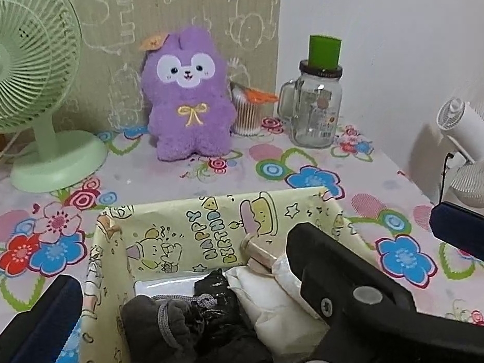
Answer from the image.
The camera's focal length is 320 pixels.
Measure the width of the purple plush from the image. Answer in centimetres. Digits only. 12.3
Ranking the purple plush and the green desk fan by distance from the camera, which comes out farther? purple plush
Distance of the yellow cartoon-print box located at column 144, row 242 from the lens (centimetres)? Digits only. 26.2
